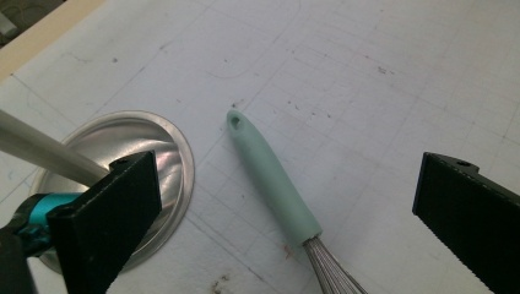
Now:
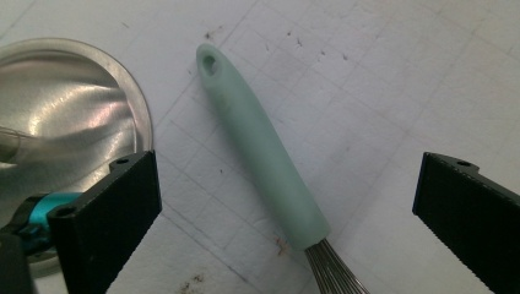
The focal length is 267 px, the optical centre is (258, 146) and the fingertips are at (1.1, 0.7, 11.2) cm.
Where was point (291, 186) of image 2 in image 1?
[292, 199]
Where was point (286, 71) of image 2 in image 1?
[288, 126]
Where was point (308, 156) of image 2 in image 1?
[306, 184]
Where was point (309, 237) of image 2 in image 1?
[305, 233]
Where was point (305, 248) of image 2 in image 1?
[303, 242]
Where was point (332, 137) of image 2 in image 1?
[323, 170]
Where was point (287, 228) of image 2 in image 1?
[290, 229]
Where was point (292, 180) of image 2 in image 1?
[293, 196]
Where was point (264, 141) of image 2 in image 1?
[273, 170]
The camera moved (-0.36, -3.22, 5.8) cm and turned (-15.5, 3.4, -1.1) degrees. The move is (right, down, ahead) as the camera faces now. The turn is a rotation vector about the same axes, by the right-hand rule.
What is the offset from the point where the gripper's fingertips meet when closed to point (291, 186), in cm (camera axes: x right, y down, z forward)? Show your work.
Match in image 1: (292, 199)
Lens distortion: small
Without the rotation = (292, 199) rotated by (15.5, -3.4, 1.1) degrees = (275, 126)
Shift in y = 126 − 186 = -60 px
Pixels from centre = 126 − 146 = -20 px
Depth = (focal length × move down − pixels from centre × move ahead) / shift = (267 × (-3.22) − (-20) × 5.8) / (-60) = (-859.74 − (-116)) / (-60) = -743.74 / (-60) = 12.4 cm
Right of the camera = (x − centre x) × depth / focal length = (291 − 258) × 12.4 / 267 = 1.5 cm
Down from the camera = (y − centre y) × depth / focal length = (186 − 146) × 12.4 / 267 = 1.9 cm
From the fingertips = (right, down, depth) − fingertips = (1.5, 1.9, 12.4) − (1.1, 0.7, 11.2) = (0.4, 1.2, 1.2) cm
Is that point where the fingertips would close? maybe
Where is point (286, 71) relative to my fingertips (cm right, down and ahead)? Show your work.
Match in image 1: (288, 126)
Lens distortion: small
Without the rotation = (288, 126) rotated by (15.5, -3.4, 1.1) degrees = (274, 51)
Shift in y = 51 − 71 = -20 px
Pixels from centre = 51 − 146 = -95 px
Depth = (focal length × move down − pixels from centre × move ahead) / shift = (267 × (-3.22) − (-95) × 5.8) / (-20) = (-859.74 − (-551)) / (-20) = -308.74 / (-20) = 15.4 cm
Right of the camera = (x − centre x) × depth / focal length = (286 − 258) × 15.4 / 267 = 1.6 cm
Down from the camera = (y − centre y) × depth / focal length = (71 − 146) × 15.4 / 267 = -4.3 cm
From the fingertips = (right, down, depth) − fingertips = (1.6, -4.3, 15.4) − (1.1, 0.7, 11.2) = (0.5, -5.0, 4.2) cm
Is that point where the fingertips would close? no
